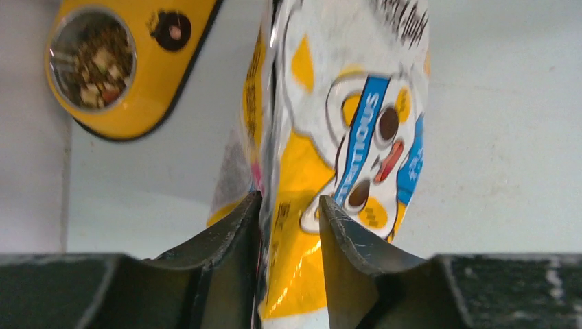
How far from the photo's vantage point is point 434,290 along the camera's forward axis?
3.6 centimetres

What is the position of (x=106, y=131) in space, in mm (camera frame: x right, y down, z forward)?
(-271, -49, 426)

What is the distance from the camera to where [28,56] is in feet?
1.351

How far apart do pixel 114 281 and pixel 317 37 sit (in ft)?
0.432

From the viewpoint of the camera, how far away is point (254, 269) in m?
0.119

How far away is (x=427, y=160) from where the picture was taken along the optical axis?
0.352m

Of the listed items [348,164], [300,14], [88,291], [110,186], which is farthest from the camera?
[110,186]

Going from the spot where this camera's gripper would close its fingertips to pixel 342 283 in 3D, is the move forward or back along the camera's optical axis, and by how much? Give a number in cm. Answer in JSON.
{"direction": "back", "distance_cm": 6.8}

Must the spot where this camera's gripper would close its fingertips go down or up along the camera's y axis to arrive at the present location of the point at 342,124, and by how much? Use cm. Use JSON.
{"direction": "up", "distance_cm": 4.0}

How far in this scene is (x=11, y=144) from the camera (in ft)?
1.329

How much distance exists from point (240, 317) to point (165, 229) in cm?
38.8

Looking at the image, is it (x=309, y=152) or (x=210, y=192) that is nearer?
(x=309, y=152)

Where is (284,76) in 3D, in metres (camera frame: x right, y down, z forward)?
(-0.004, -0.039, 0.130)

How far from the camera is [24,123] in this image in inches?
16.40

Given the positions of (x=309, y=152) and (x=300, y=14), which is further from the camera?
(x=309, y=152)

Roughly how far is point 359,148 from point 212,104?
28.5 centimetres

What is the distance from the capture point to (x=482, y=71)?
1.096ft

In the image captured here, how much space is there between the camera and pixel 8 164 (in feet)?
1.327

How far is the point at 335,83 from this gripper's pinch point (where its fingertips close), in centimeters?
6.5

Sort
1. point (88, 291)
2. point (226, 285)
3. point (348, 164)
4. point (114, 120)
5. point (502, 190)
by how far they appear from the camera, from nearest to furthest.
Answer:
point (88, 291), point (226, 285), point (348, 164), point (502, 190), point (114, 120)

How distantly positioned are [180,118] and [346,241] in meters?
0.385

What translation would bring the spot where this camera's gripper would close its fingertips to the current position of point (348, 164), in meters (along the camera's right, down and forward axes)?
(0.035, -0.018, 0.023)

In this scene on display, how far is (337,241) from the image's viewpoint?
0.089 m

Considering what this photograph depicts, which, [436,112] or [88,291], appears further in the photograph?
[436,112]

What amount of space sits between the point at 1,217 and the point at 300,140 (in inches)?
19.26

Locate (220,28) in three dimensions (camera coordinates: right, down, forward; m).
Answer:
(-0.098, -0.185, 0.396)

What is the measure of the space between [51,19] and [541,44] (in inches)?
25.43
